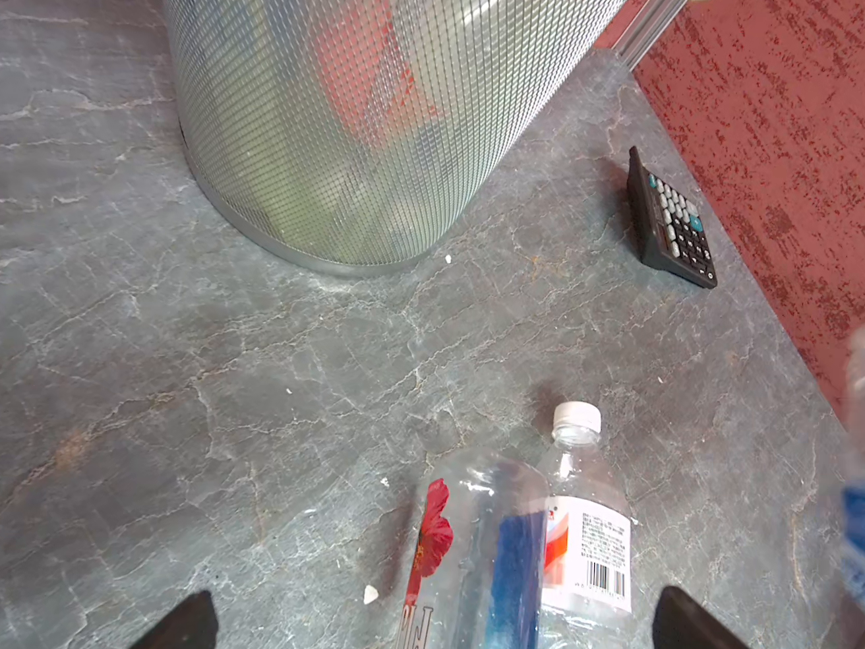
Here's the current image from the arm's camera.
Right or left: which direction should I push the white cap seen at (x=581, y=415) to close its gap with the photo's centre line?

left

A stop to keep the white cap seen at (x=581, y=415) from being shoved away by the gripper should go on which side of the white cap seen at (x=581, y=415), left or right, in the camera's view?

right

